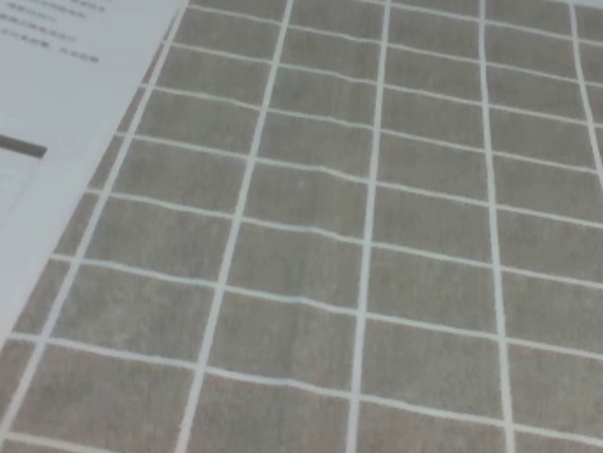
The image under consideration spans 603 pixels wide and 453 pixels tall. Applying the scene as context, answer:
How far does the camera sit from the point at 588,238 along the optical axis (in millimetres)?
417

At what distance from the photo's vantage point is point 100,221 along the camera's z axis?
37.2cm

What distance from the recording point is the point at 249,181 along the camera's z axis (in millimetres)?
407

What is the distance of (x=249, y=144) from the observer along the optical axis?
427 mm

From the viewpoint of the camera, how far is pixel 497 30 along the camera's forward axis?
54.3cm

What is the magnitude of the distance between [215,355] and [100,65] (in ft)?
0.56

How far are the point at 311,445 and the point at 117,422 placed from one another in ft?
0.19

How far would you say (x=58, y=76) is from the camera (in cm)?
43.6

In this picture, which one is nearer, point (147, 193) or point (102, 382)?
point (102, 382)

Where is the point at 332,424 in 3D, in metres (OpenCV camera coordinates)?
(0.009, 0.059, 0.316)

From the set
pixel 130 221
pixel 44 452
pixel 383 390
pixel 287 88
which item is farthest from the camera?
pixel 287 88

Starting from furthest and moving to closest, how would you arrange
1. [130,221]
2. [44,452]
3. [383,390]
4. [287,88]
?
[287,88], [130,221], [383,390], [44,452]

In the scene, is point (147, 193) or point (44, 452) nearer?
point (44, 452)

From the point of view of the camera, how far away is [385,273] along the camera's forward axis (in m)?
0.38

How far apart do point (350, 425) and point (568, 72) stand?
271mm

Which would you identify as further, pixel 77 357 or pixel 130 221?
pixel 130 221

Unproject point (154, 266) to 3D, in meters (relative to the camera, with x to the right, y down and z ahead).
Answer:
(-0.050, 0.014, 0.359)

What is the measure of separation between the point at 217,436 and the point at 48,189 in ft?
0.41

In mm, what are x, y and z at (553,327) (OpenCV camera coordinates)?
(88, 36, 371)

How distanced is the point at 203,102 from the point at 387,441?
187 mm

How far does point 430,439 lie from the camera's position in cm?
31.8

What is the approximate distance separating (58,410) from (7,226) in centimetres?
8.3

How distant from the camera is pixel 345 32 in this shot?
515mm
